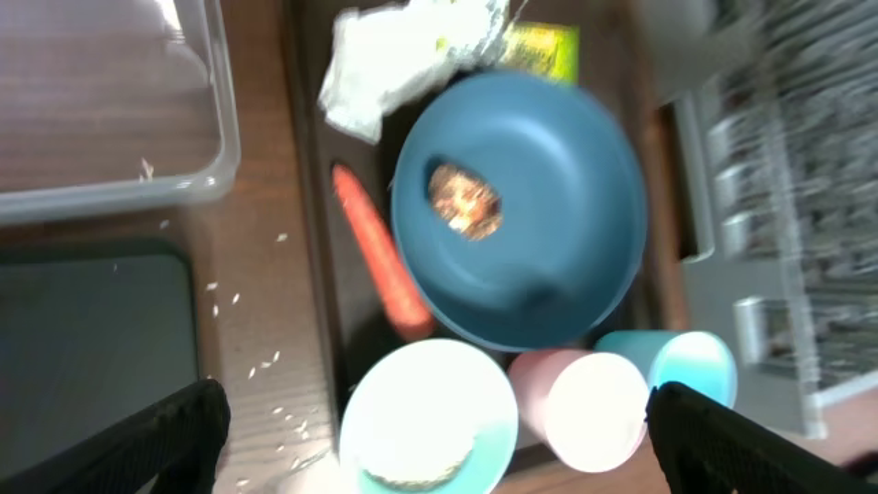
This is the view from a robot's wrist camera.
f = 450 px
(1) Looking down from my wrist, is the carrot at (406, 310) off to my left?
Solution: yes
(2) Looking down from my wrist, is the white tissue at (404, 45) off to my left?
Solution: yes
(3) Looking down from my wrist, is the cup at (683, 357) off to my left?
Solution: no
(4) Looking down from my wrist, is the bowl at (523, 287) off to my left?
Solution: no
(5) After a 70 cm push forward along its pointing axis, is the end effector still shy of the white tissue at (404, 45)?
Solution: no
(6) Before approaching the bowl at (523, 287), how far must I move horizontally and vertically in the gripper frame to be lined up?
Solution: Right: 7 cm, then down: 12 cm.
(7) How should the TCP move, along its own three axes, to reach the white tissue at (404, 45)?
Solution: Left: 3 cm, then up: 6 cm, then forward: 29 cm.
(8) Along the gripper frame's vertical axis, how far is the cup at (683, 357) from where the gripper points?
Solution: Down: 16 cm.
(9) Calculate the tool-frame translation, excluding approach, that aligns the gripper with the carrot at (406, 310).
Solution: Left: 2 cm, then down: 10 cm.
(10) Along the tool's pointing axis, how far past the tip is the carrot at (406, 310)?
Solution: About 19 cm.
